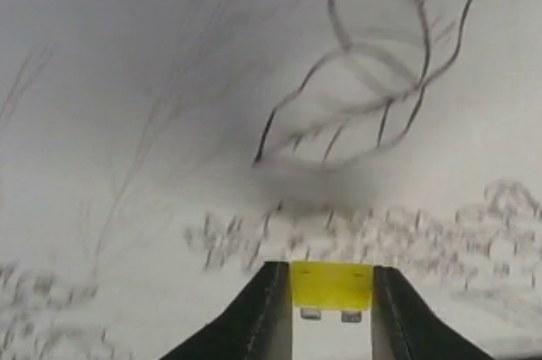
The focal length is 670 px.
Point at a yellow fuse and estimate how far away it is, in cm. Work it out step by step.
Location: (328, 282)
Edge pixels: (330, 309), (332, 263)
Apparent span = sqrt((332 - 330)^2 + (309 - 263)^2) = 46 px
Real span: about 1.0 cm
Depth = focal length * real span / apparent span = 670 * 1.0 / 46 = 14.6 cm
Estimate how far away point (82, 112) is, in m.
0.14
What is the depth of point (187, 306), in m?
0.18
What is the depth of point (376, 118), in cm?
14.5
